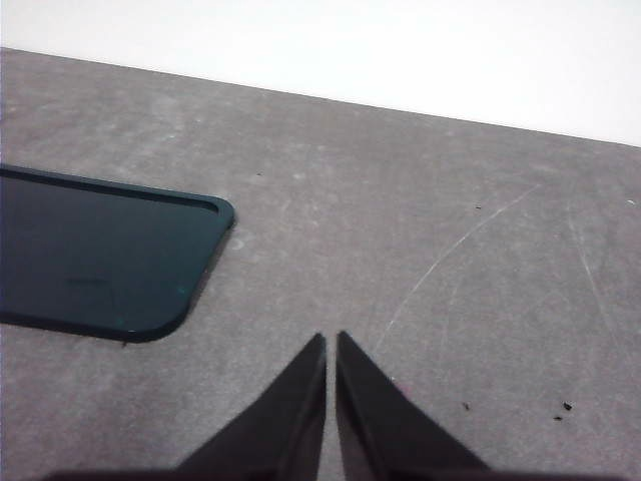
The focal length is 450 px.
how far between point 602,184 and the black tray @ 91,256
Answer in a sentence. As the crow flies, point 602,184 to the black tray @ 91,256 is 554 mm.
how far between point 368,294 and point 400,331
Answer in a sentence. As the crow flies, point 368,294 to point 400,331 is 38 mm.
how far between point 36,34 and point 280,55
Answer in a sentence. As the crow flies, point 36,34 to point 280,55 is 364 mm.
how far between point 387,45 and point 271,231
Answer in a sentence. As the crow flies, point 387,45 to point 271,231 is 392 mm.
Along the viewing direction, how far away is the black tray @ 91,256? Answer in a sentence. The z-distance from the camera to the black tray @ 91,256 is 311 mm.
What's the camera's distance to point 271,231? Answer in a sentence. Looking through the camera, point 271,231 is about 372 mm away.
Which of point 602,184 and point 400,331 is the camera farther from? Answer in a sentence. Of the pair point 602,184 and point 400,331, the one farther out is point 602,184.
